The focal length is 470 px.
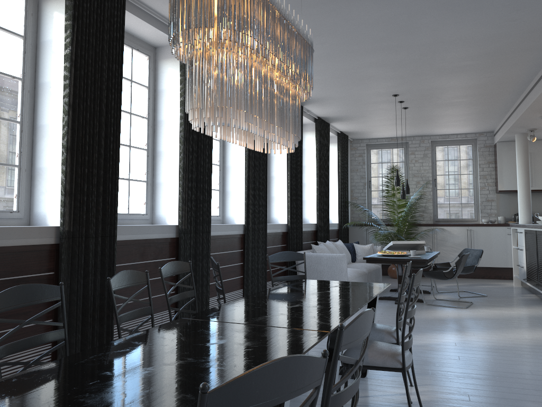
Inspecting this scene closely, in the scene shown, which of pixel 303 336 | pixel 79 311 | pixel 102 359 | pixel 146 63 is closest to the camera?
pixel 102 359

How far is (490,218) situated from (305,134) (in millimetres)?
4845

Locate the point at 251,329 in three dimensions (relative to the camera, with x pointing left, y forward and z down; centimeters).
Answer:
(10, 239, 74)

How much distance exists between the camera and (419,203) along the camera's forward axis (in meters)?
11.2

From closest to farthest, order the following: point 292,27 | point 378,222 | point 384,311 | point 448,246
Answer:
point 292,27, point 384,311, point 448,246, point 378,222

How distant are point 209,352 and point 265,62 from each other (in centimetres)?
142

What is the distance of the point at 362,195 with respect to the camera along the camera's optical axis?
11.7 metres

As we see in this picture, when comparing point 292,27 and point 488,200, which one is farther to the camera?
point 488,200

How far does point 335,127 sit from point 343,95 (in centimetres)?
264

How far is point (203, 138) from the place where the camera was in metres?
5.36

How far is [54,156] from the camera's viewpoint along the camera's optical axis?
12.0 feet

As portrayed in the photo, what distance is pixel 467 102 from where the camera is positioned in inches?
321

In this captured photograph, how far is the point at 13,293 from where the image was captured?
215 cm

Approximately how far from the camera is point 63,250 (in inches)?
139

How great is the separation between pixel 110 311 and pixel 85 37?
225 cm

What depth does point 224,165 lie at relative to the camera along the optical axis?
21.6ft

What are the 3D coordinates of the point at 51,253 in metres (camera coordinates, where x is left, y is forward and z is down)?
(1.64, 3.51, 0.51)

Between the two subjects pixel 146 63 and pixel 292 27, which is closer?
pixel 292 27

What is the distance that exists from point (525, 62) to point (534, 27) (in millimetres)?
1195

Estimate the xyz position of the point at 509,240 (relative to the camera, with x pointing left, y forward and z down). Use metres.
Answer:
(-5.11, 10.06, 1.20)

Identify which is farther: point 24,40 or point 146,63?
point 146,63

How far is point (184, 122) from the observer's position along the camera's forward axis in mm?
5007

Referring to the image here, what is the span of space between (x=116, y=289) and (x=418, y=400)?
6.60 feet
